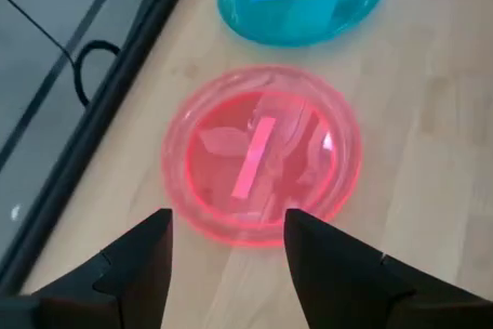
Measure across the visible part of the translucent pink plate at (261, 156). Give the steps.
Actual size ≈ 15.7 cm
Edge pixels: (172, 199), (351, 110)
Apparent size = sqrt((351 - 172)^2 + (199 - 110)^2) = 200 px
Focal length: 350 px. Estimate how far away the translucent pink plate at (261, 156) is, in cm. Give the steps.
Depth = focal length * actual size / apparent size = 350 * 15.7 / 200 = 27.5 cm
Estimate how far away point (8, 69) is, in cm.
179.8
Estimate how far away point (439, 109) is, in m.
0.25
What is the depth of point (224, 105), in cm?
30.6
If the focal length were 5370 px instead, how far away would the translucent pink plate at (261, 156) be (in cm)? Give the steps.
Depth = focal length * actual size / apparent size = 5370 * 15.7 / 200 = 421.5 cm
